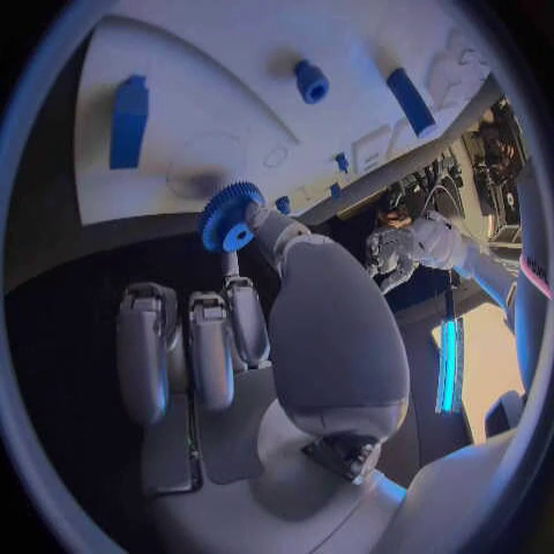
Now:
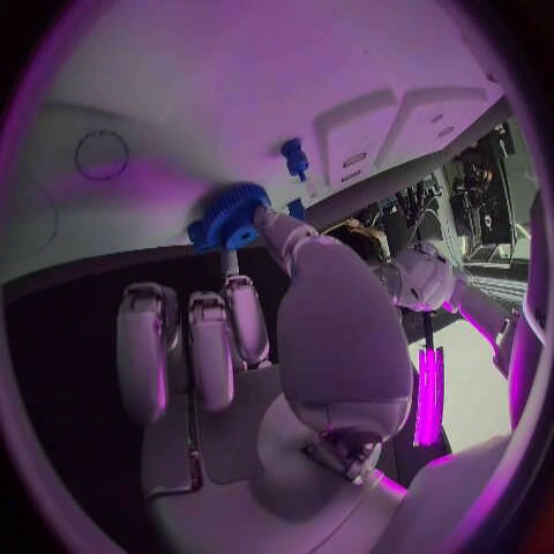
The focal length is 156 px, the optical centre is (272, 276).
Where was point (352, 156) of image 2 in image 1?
[371, 156]
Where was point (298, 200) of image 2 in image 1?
[336, 183]
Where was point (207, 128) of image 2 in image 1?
[311, 151]
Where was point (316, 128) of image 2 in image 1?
[352, 147]
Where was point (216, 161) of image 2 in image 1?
[308, 163]
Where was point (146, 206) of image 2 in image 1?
[269, 182]
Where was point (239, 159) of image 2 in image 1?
[316, 163]
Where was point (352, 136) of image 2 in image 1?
[369, 148]
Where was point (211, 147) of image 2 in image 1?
[309, 158]
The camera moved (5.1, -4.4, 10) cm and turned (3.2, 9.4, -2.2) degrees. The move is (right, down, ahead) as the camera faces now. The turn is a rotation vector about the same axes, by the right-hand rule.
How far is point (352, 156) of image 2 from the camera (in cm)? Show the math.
Match in image 1: (371, 156)
Lens distortion: too large to triangulate
Estimated depth ≈ 11.1 cm
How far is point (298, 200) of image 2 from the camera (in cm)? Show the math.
Match in image 1: (336, 183)
Lens distortion: too large to triangulate
Estimated depth ≈ 19.0 cm
